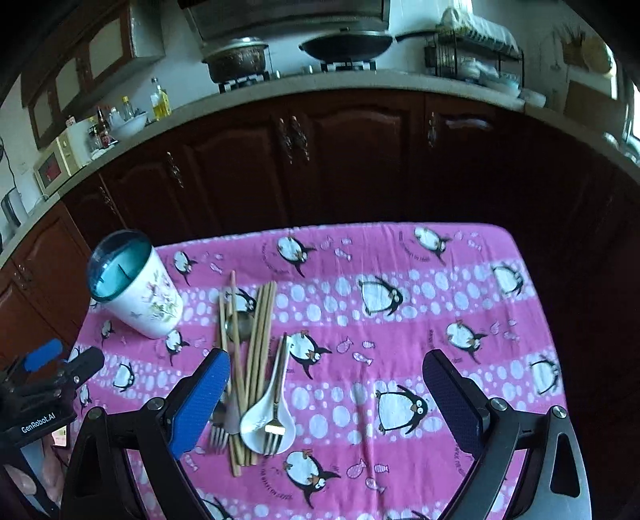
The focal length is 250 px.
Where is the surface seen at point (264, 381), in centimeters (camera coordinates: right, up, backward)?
(-6.3, -10.5, -24.9)

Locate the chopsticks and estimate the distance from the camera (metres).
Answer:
(256, 344), 0.278 metres

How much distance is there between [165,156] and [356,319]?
79.7 cm

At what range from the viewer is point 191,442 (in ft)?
0.225

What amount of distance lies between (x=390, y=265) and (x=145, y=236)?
1.103ft

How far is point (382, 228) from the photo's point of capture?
32.8 cm

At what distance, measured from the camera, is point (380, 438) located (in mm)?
196

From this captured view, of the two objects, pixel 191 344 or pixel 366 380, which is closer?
pixel 366 380

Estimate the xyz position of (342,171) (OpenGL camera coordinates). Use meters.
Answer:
(0.060, 0.349, -0.702)

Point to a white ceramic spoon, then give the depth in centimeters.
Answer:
[256,424], 20.9 centimeters

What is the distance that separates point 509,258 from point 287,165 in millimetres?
641

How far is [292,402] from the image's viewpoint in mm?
233

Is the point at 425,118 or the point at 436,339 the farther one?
the point at 425,118

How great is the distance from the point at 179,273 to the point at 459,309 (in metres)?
0.418

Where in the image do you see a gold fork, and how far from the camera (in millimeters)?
[274,432], 203 millimeters

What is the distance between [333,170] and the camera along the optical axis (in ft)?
2.295

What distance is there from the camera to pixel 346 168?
2.275 feet

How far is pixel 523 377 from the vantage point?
0.197 metres

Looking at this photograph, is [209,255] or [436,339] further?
[209,255]

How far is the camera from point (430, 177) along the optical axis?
27.53 inches
